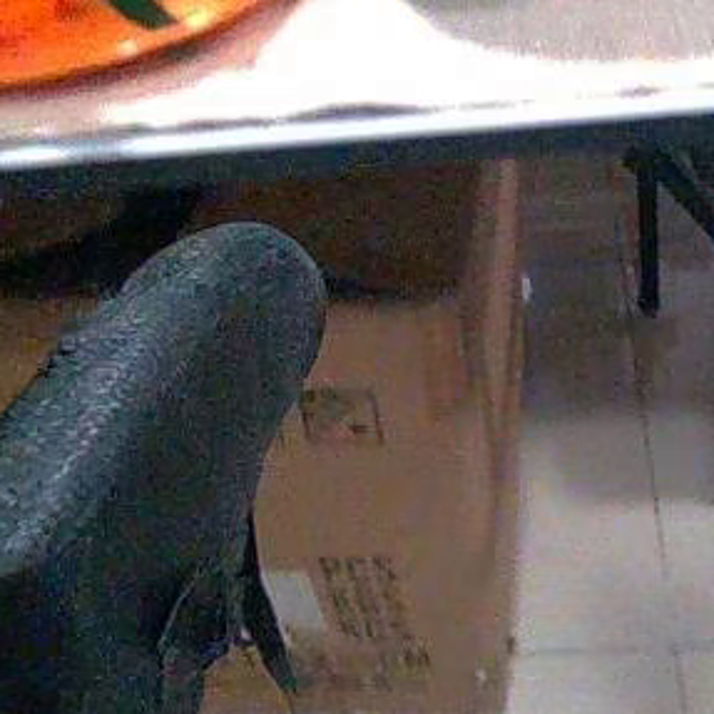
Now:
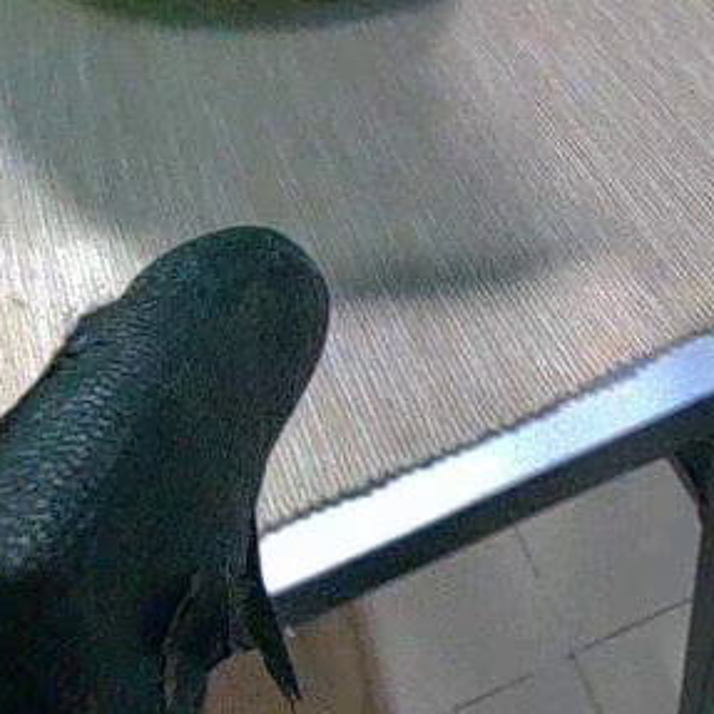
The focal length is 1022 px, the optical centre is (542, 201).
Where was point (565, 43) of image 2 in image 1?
out of view
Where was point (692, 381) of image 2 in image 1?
[677, 101]
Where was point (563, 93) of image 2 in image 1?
out of view
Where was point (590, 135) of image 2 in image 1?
[682, 9]
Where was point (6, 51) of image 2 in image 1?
out of view
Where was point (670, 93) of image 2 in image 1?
out of view
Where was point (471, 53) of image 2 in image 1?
out of view
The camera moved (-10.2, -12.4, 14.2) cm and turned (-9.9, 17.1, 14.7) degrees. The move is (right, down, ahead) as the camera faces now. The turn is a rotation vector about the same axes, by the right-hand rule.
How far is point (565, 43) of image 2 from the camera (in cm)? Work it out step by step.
In image 1: out of view, so can't triangulate
Depth ≈ 25.7 cm
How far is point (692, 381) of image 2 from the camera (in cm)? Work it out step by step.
In image 1: (677, 101)
Lens distortion: small
With the camera's turn undone = (677, 101) rotated by (9.9, -17.1, -14.7) degrees = (317, -76)
Parallax in y = -76 − 381 = -457 px
Pixels from centre = -76 − 201 = -277 px
Depth = (focal length × move down − pixels from centre × move ahead) / parallax = (1022 × (-12.4) − (-277) × 14.2) / (-457) = (-12672.8 − (-3933.4)) / (-457) = -8739.4 / (-457) = 19.1 cm
